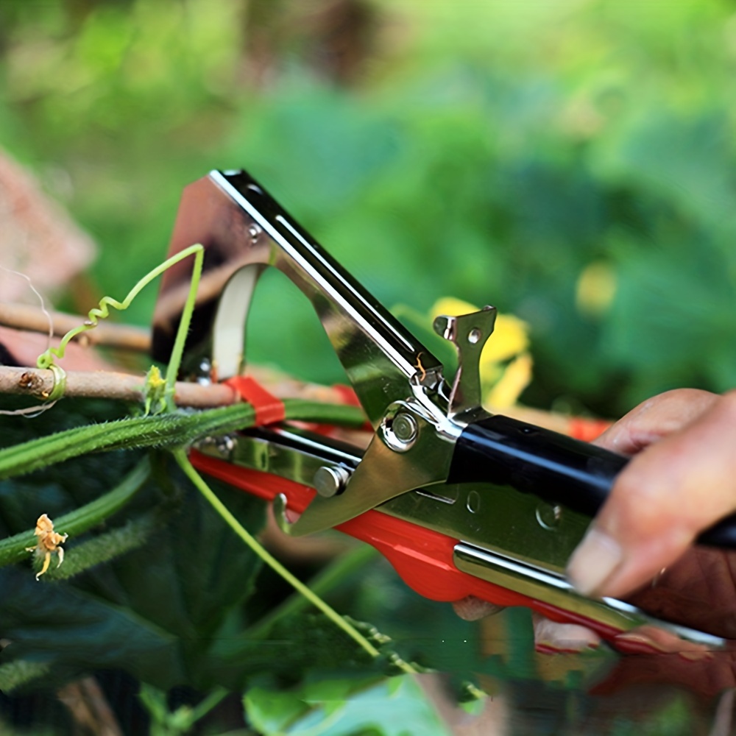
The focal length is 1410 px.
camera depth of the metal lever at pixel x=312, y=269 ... 0.392 m
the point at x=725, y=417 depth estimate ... 0.323 m
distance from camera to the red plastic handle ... 0.386 m
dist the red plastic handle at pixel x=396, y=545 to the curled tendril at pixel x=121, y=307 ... 0.101 m
